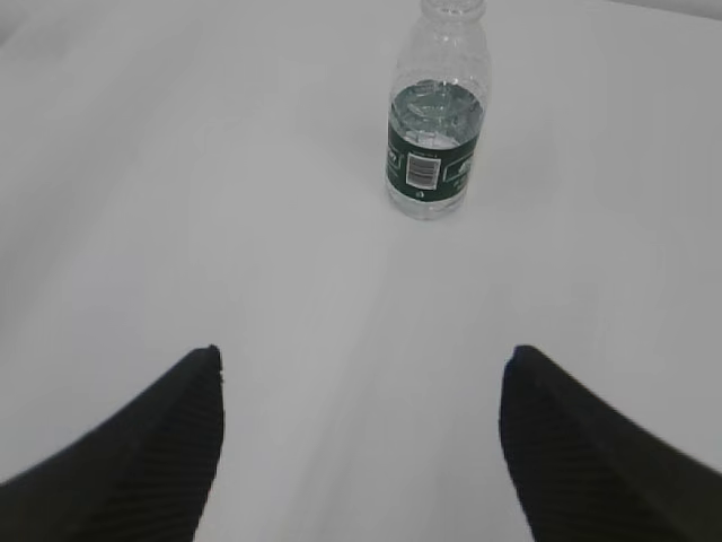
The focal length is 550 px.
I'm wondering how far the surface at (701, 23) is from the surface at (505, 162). 26.7 centimetres or so.
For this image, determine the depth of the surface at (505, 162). About 43.8 centimetres.
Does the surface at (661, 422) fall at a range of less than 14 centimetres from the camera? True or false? false
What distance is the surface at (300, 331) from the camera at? 36.2 centimetres or so.
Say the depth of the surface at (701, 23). Looks like 52.6 centimetres.
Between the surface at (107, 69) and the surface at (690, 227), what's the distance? Estimated: 49.4 centimetres.
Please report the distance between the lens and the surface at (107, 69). Depth: 49.6 centimetres.
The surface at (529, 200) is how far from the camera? It's about 41.7 centimetres away.
